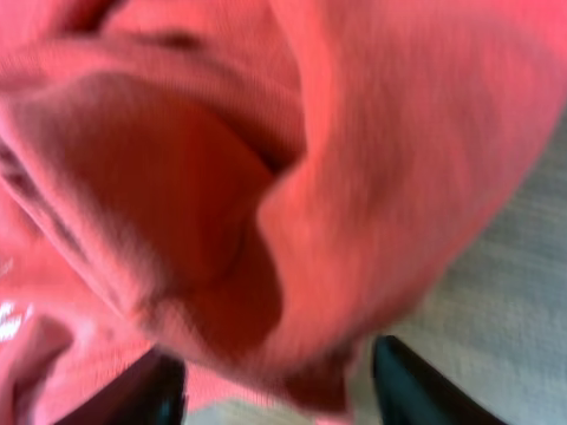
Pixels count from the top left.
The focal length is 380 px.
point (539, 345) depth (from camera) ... 9.5 cm
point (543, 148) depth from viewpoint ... 8.8 cm
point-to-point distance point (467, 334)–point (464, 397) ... 4.2 cm
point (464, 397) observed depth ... 6.3 cm
